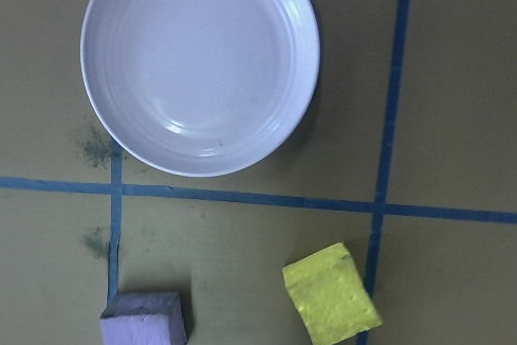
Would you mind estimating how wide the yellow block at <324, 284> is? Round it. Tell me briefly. Somewhere near 6 centimetres.
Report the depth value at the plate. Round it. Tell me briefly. 43 centimetres.
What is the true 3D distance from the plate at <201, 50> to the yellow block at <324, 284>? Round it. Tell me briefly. Close to 23 centimetres.
